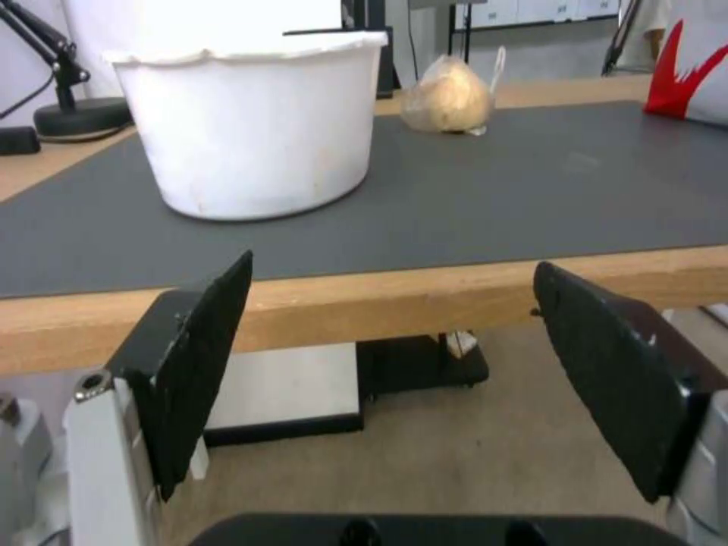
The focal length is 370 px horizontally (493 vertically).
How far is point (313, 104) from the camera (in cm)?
26.0
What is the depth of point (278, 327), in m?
0.220
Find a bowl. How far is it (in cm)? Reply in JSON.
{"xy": [251, 130], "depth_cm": 25.1}
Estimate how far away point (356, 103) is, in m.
0.292
